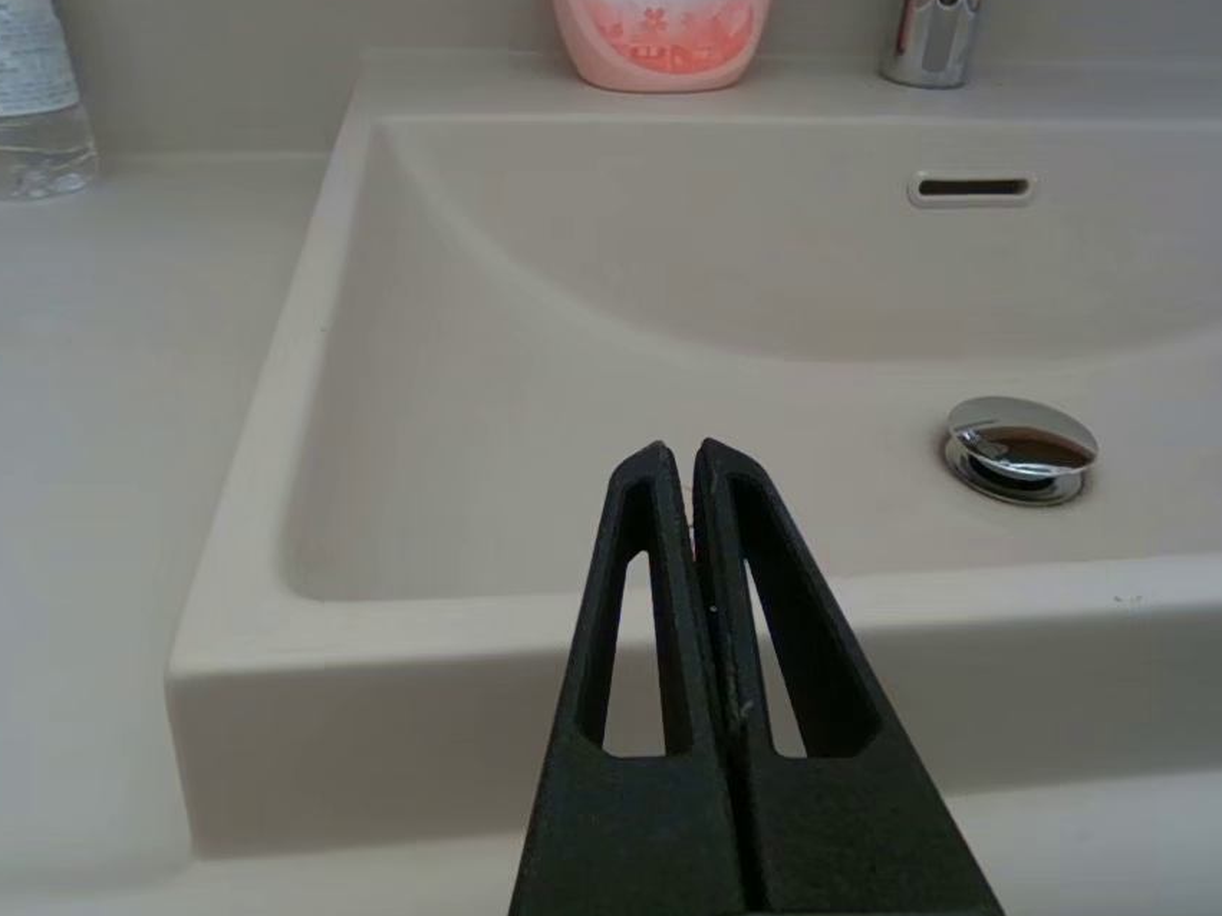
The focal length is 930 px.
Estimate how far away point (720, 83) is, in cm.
46.5
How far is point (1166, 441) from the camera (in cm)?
43.3
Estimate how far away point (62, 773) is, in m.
0.210
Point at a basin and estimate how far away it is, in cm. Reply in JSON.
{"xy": [688, 345], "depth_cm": 46.9}
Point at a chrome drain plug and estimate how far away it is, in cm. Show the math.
Location: (1020, 447)
Edge pixels: (945, 430), (1088, 473)
Span in the image = √((1088 - 945)² + (473 - 430)²) = 149 px
True span ≈ 6.2 cm
Depth = focal length · true span / span in the image = 930 · 6.2 / 149 = 38.7 cm
